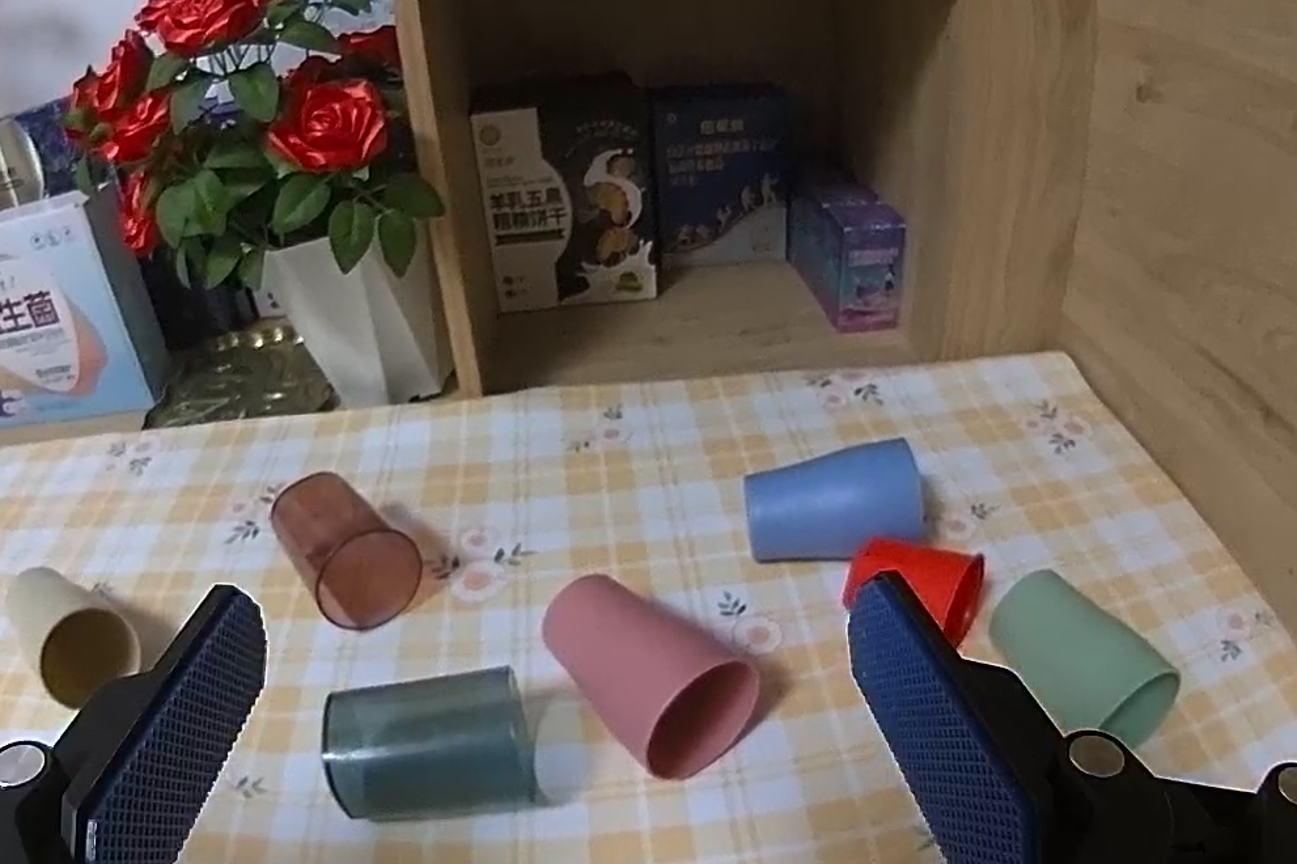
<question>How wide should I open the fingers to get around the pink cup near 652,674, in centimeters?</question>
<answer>6.5 centimeters</answer>
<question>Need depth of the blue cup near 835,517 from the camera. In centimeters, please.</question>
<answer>45.2 centimeters</answer>
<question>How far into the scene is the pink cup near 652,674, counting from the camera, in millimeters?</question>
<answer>347 millimeters</answer>
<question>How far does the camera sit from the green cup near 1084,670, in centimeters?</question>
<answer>31.4 centimeters</answer>
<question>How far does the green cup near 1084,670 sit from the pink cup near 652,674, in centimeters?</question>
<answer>21.7 centimeters</answer>
